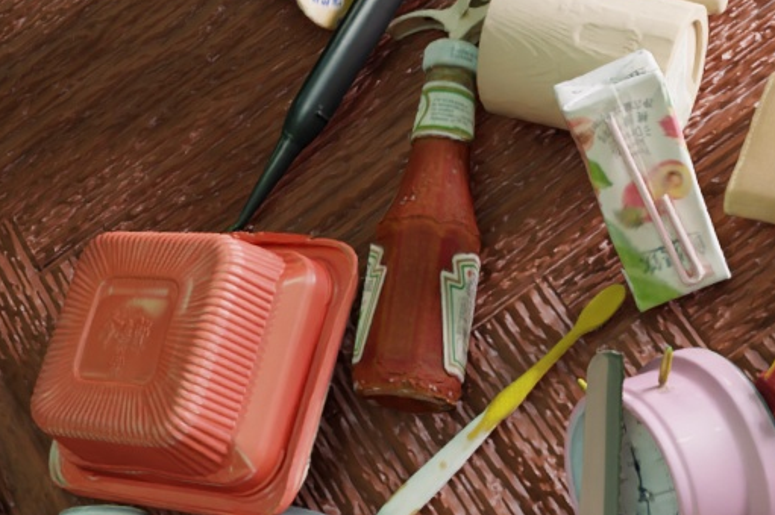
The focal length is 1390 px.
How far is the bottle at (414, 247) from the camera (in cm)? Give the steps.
Endpoints: (461, 39), (400, 408)
Physical size ≈ 20.5 cm
Size in pixels = sqrt((461 - 400)^2 + (408 - 39)^2) = 374 px
Depth = focal length * physical size / size in pixels = 1390 * 20.5 / 374 = 76.2 cm
